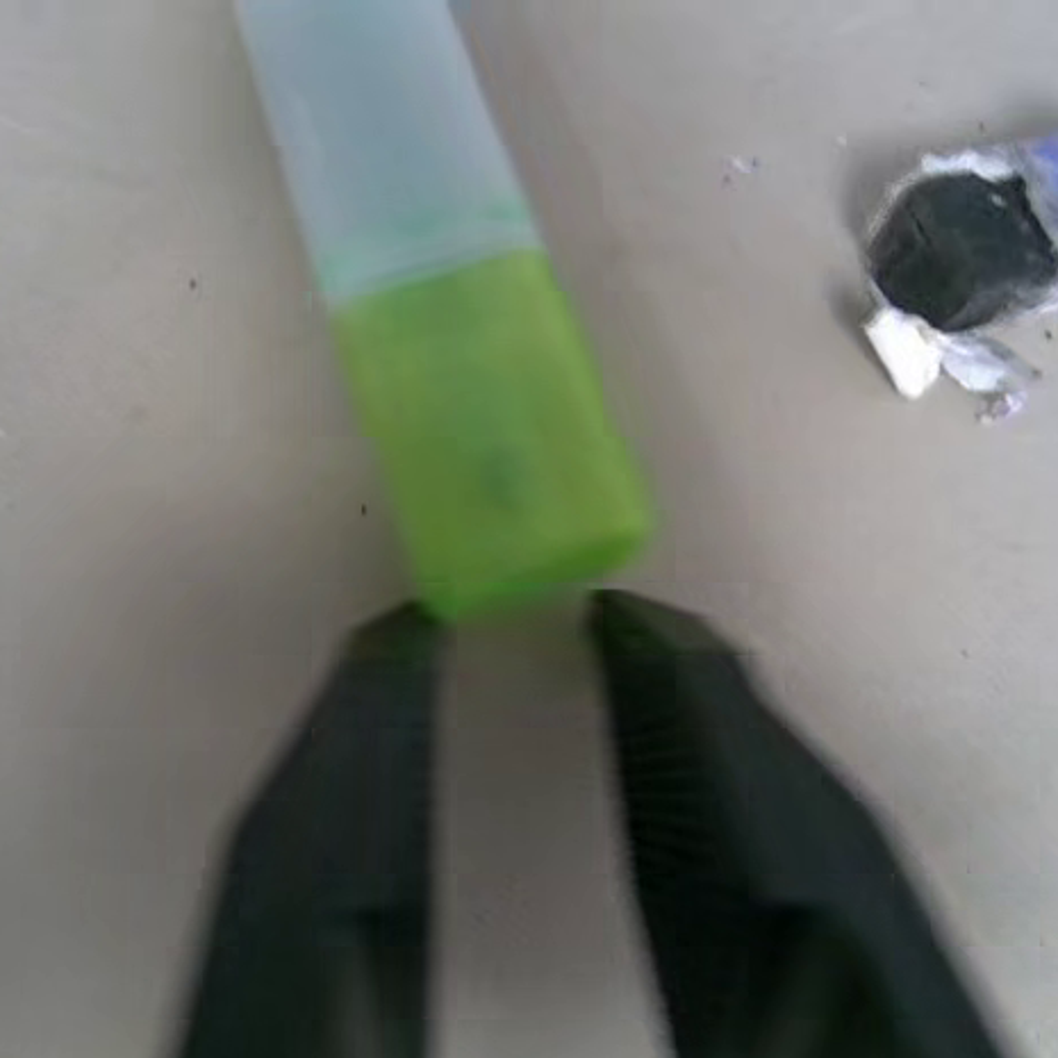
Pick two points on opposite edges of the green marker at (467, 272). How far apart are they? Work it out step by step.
True size ≈ 2.4 cm
Edges: (334, 317), (543, 247)
Size in pixels = √((543 − 334)² + (317 − 247)²) = 220 px
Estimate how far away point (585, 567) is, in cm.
9.2
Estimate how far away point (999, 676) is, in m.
0.101
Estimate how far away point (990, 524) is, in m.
0.106
